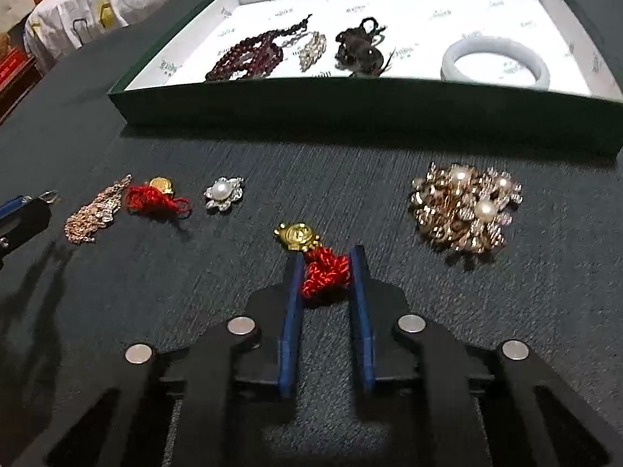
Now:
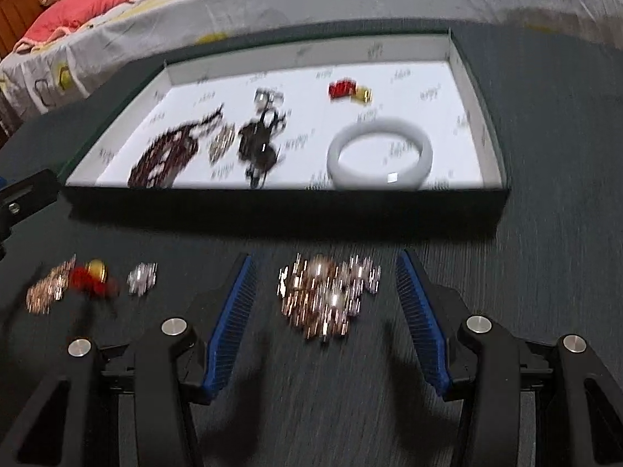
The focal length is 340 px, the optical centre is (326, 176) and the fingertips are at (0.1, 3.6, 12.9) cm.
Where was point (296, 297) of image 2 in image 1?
[437, 207]
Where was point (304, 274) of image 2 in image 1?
[442, 181]
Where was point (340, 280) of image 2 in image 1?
[486, 189]
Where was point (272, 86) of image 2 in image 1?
[359, 4]
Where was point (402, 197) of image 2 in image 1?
[546, 102]
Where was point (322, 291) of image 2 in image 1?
[468, 201]
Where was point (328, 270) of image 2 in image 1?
[470, 178]
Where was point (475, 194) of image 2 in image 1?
[612, 109]
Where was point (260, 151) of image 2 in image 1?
[367, 55]
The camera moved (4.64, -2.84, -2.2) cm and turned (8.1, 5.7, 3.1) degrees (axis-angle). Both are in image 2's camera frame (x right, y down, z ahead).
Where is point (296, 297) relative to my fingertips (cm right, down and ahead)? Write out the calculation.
Match in image 1: (437, 207)
Lens distortion: small
Corrected for the turn = (437, 207) rotated by (-8.1, -5.7, -3.1) degrees = (405, 250)
Parallax in x = 405 - 296 = 109 px
Pixels from centre = 405 - 326 = 79 px
Depth = (focal length * move right - pixels from centre * move ahead) / parallax = (340 * 4.64 - 79 * (-2.2)) / 109 = (1577.6 - (-173.8)) / 109 = 1751.4 / 109 = 16.1 cm
Right of the camera: about -1.5 cm
Down from the camera: about 6.1 cm
From the fingertips = (right, down, depth) - fingertips = (-1.5, 6.1, 16.1) - (0.1, 3.6, 12.9) = (-1.6, 2.5, 3.2) cm
Between the fingers? no
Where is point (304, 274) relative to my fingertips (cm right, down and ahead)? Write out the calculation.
Match in image 1: (442, 181)
Lens distortion: small
Corrected for the turn = (442, 181) rotated by (-8.1, -5.7, -3.1) degrees = (408, 223)
Parallax in x = 408 - 304 = 104 px
Pixels from centre = 408 - 326 = 82 px
Depth = (focal length * move right - pixels from centre * move ahead) / parallax = (340 * 4.64 - 82 * (-2.2)) / 104 = (1577.6 - (-180.4)) / 104 = 1758 / 104 = 16.9 cm
Right of the camera: about -1.2 cm
Down from the camera: about 5.0 cm
From the fingertips = (right, down, depth) - fingertips = (-1.2, 5.0, 16.9) - (0.1, 3.6, 12.9) = (-1.3, 1.4, 4.0) cm
Between the fingers? no
